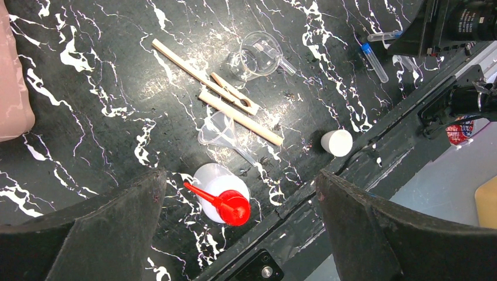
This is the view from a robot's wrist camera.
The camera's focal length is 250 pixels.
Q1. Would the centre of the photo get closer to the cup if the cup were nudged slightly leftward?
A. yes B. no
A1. A

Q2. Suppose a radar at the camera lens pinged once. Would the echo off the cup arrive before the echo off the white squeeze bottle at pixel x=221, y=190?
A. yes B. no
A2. B

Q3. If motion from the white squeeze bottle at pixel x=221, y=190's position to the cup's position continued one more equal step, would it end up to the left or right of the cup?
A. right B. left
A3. A

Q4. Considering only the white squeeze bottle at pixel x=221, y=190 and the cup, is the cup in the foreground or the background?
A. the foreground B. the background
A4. B

